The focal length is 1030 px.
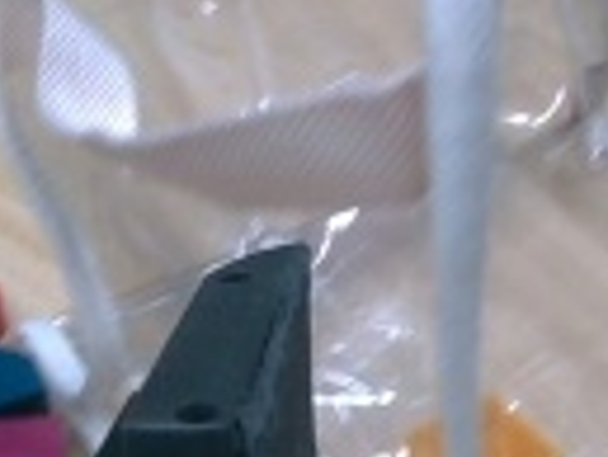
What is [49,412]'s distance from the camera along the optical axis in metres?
0.279

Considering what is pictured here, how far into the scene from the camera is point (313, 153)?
176 mm

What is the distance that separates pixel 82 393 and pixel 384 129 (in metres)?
0.147

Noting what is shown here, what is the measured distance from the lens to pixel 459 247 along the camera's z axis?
5.63 inches

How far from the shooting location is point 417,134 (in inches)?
6.27

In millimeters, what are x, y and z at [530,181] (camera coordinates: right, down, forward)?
(90, -19, 400)

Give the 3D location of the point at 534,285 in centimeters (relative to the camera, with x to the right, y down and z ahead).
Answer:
(8.3, 2.0, 35.7)

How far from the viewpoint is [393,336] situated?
1.101 feet

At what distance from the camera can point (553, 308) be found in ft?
1.143

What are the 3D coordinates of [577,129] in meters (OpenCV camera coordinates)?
(0.115, -0.041, 0.420)

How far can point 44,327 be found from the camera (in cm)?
32.0

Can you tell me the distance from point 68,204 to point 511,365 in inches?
5.88

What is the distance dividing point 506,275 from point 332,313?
2.58 inches

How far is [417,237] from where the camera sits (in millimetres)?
373

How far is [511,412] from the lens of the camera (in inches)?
11.56

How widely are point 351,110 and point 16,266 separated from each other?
0.719ft

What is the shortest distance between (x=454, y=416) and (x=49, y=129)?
12.8 centimetres
